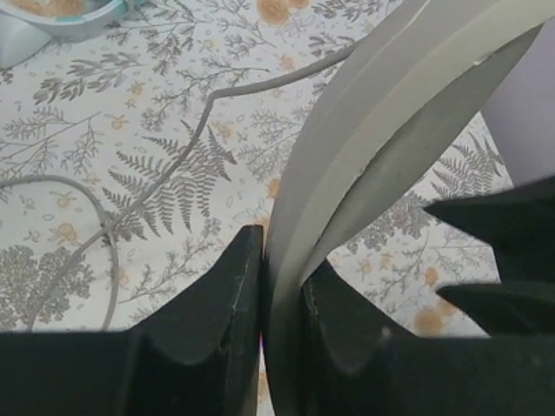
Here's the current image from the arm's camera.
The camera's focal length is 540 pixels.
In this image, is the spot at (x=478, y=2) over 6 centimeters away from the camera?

Yes.

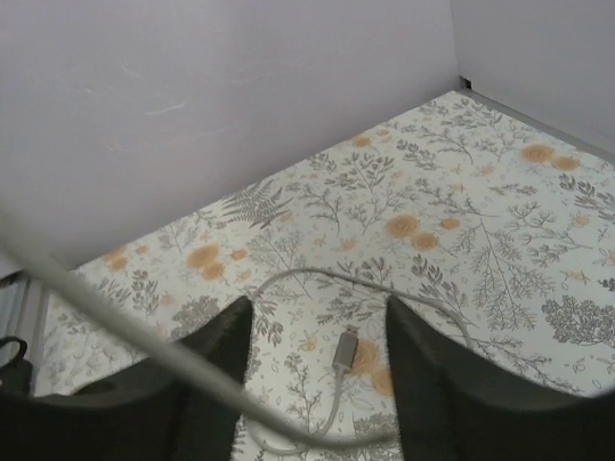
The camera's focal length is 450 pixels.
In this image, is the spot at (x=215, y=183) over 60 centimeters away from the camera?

Yes.

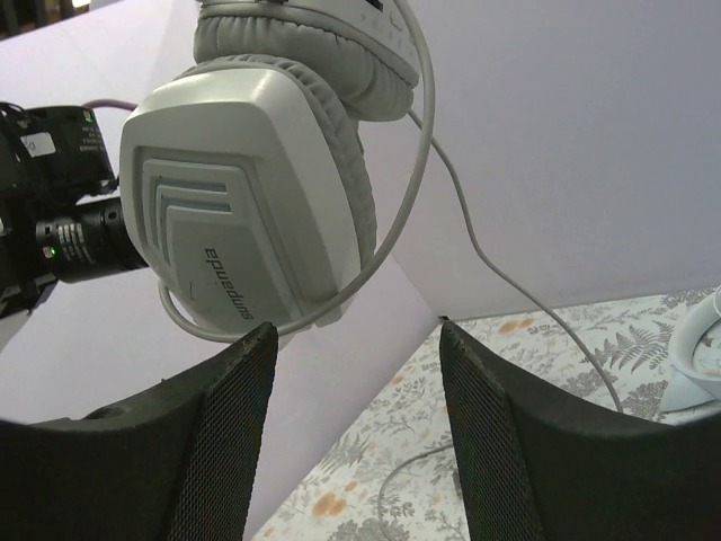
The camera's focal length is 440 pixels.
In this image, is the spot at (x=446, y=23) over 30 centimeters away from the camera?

Yes.

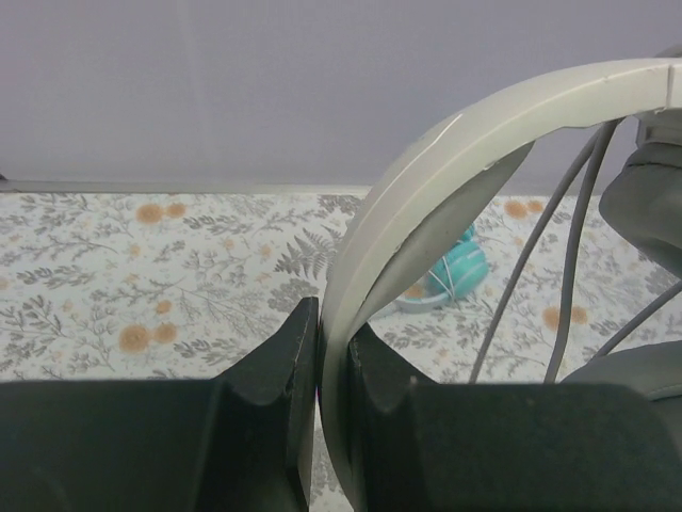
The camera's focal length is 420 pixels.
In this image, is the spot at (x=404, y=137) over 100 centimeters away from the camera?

No.

